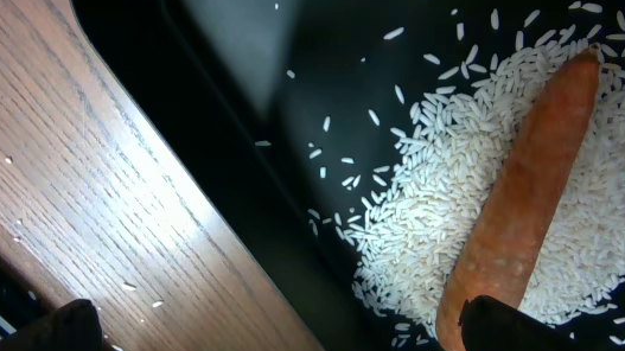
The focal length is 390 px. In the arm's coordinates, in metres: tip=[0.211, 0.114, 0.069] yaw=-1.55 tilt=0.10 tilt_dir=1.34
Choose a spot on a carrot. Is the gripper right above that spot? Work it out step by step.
Carrot: pixel (501, 251)
Spot straight below the gripper: (294, 186)
Offset right in the picture ≈ 0.079 m
Offset up in the picture ≈ -0.013 m
Picture right, in the arm's axes = (cos(yaw), sin(yaw)) = (cos(-1.55), sin(-1.55)) = (0.021, -1.000)
Picture up, in the arm's axes = (-sin(yaw), cos(yaw)) = (1.000, 0.021)
Move = offset right × picture right + offset up × picture up = 0.079 × (0.021, -1.000) + (-0.013) × (1.000, 0.021) = (-0.011, -0.079) m
New position = tip + move = (0.211, 0.114) + (-0.011, -0.079) = (0.200, 0.035) m
Length of the move = √((-0.011)² + (-0.079)²) = 0.080 m
Lined up (within 0.02 m)? 0.080 ≥ 0.02, so no
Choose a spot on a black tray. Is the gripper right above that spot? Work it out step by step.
Black tray: pixel (195, 39)
Spot straight below the gripper: (294, 186)
Offset right in the picture ≈ -0.039 m
Offset up in the picture ≈ 0.059 m
Picture right, in the arm's axes = (cos(yaw), sin(yaw)) = (cos(-1.55), sin(-1.55)) = (0.021, -1.000)
Picture up, in the arm's axes = (-sin(yaw), cos(yaw)) = (1.000, 0.021)
Move = offset right × picture right + offset up × picture up = -0.039 × (0.021, -1.000) + 0.059 × (1.000, 0.021) = (0.058, 0.040) m
New position = tip + move = (0.211, 0.114) + (0.058, 0.040) = (0.269, 0.154) m
Length of the move = √(0.058² + 0.040²) = 0.070 m
Lined up (within 0.02 m)? 0.070 ≥ 0.02, so no
